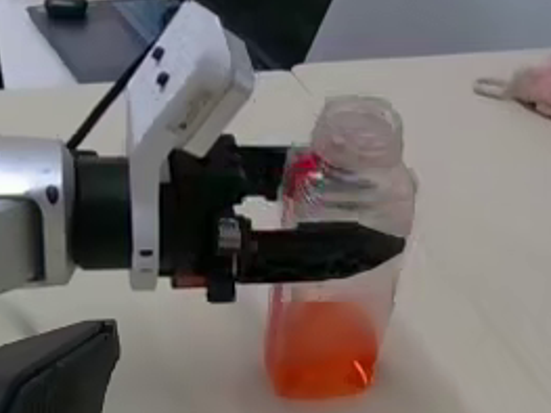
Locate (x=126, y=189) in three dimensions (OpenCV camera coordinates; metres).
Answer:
(-0.062, -0.007, 0.350)

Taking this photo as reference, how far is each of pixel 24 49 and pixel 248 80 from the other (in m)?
0.816

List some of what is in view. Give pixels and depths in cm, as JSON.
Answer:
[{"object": "little orange-red drink", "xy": [325, 353], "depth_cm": 41.4}]

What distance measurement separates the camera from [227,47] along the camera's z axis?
1.088ft

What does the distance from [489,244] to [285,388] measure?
0.212 meters

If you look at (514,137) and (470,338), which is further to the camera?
(514,137)

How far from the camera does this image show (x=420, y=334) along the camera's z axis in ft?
1.550

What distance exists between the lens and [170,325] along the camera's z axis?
454 mm

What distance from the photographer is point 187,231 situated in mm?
356

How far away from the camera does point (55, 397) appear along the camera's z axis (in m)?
0.081

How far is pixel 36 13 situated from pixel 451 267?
0.832 meters

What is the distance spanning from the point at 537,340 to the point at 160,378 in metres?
0.222

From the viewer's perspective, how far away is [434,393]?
0.433m

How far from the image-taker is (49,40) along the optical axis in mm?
1104

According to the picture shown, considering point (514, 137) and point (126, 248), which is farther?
point (514, 137)

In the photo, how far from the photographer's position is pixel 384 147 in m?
0.367

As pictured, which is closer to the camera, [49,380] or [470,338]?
[49,380]

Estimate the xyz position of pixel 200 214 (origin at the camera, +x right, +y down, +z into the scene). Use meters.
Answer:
(-0.032, 0.004, 0.355)
